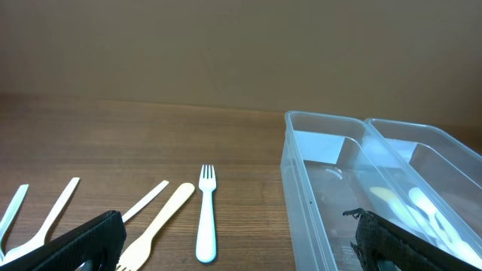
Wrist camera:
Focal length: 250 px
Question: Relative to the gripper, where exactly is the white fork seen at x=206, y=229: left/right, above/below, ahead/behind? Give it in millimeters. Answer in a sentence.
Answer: Travel 42 mm left, 157 mm down and 142 mm forward.

